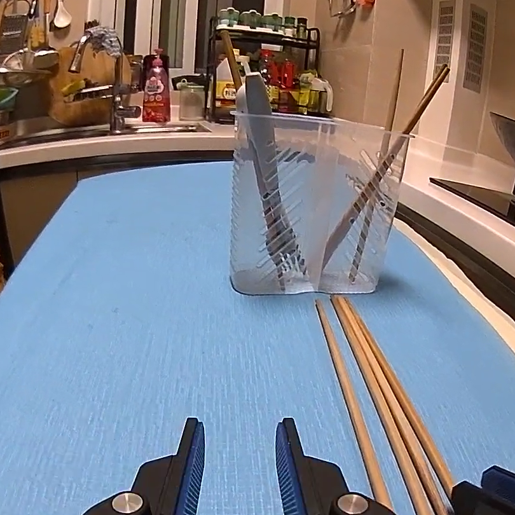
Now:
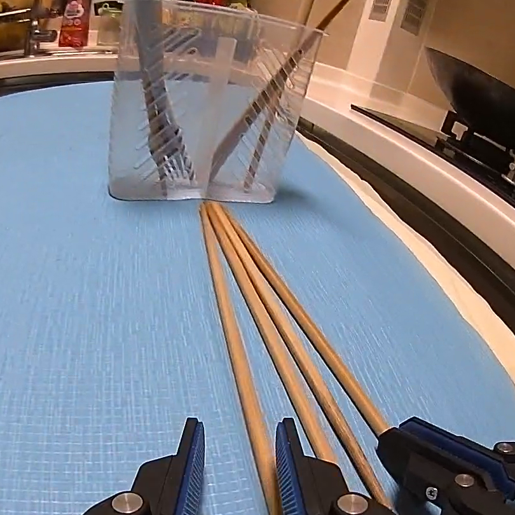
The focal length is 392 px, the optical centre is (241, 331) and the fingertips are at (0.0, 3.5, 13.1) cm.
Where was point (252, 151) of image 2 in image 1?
[355, 246]
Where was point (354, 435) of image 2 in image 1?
[438, 492]
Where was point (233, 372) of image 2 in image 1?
[360, 450]
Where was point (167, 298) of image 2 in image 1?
[301, 389]
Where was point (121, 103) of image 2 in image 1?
[242, 209]
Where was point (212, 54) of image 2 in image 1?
[317, 162]
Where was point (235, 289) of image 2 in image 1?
[360, 381]
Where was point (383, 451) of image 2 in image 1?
[456, 501]
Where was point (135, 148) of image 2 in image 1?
[257, 250]
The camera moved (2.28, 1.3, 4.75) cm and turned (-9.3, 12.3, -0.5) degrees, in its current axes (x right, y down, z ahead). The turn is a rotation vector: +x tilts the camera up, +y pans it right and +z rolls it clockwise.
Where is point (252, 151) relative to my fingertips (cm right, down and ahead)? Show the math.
Same point in image 1: (355, 246)
Lens distortion: too large to triangulate
Depth by eye ≈ 28.5 cm
Right of the camera ≈ 0.9 cm
Down from the camera ≈ -14.2 cm
Offset = (right, down, depth) - fingertips = (0.9, -14.2, 28.5) - (0.0, 3.5, 13.1) = (0.9, -17.7, 15.4) cm
If I closed now, would that point be between the fingertips? no
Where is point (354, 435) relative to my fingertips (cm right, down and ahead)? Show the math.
Same point in image 1: (438, 492)
Lens distortion: too large to triangulate
Depth by eye ≈ 16.1 cm
Right of the camera ≈ 4.9 cm
Down from the camera ≈ 4.5 cm
Offset = (right, down, depth) - fingertips = (4.9, 4.5, 16.1) - (0.0, 3.5, 13.1) = (4.9, 1.0, 3.0) cm
If I closed now, would that point be between the fingertips? no
